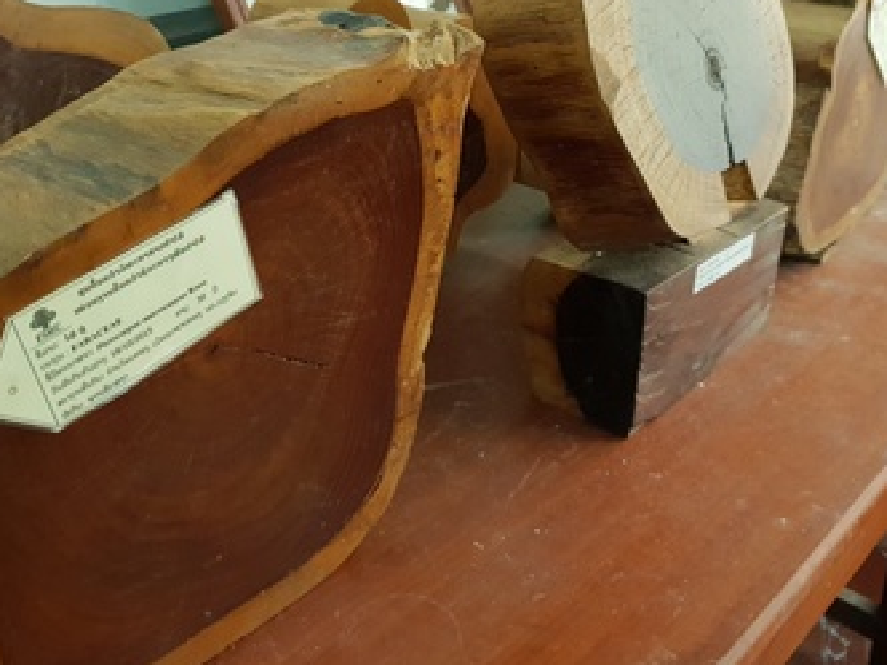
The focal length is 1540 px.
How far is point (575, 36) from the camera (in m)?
0.942
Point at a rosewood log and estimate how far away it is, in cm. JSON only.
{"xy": [634, 38], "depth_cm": 99.1}
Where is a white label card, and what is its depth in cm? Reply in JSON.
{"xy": [121, 321], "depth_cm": 77.6}
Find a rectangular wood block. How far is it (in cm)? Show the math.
Pixel: (645, 316)
Edges: (530, 372), (778, 252)
Size in the image = √((778 - 530)² + (372 - 252)²) = 276 px
True size ≈ 19.1 cm
Depth = focal length · true size / size in the image = 1540 · 19.1 / 276 = 106.6 cm
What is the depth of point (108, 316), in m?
0.770
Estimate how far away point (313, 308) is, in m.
0.878
